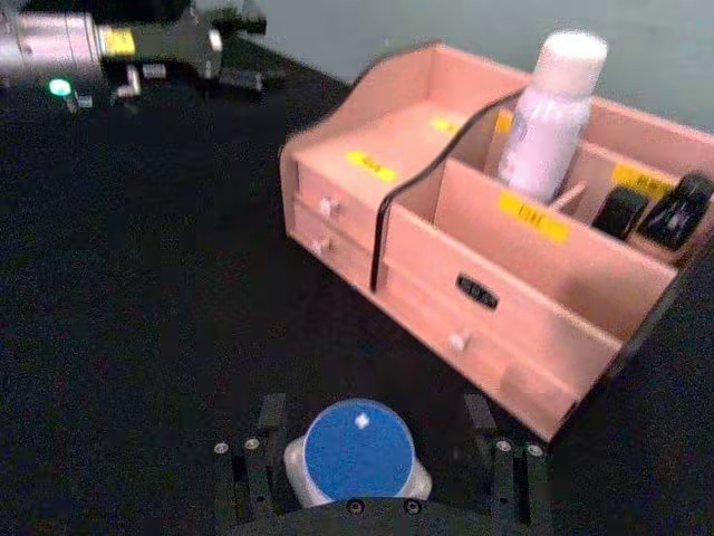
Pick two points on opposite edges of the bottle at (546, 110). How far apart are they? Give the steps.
Actual span ≈ 4.2 cm
Opposite edges: (520, 99), (585, 126)
Apparent span = √((585 − 520)² + (126 − 99)²) = 70 px
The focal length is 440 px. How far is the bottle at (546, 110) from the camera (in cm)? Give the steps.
Depth = focal length × actual span ÷ apparent span = 440 × 4.2 ÷ 70 = 26.4 cm
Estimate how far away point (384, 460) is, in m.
0.206
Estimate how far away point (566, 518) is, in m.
0.244
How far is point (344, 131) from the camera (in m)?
0.386
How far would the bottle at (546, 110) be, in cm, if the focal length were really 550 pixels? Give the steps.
Depth = focal length × actual span ÷ apparent span = 550 × 4.2 ÷ 70 = 33.0 cm
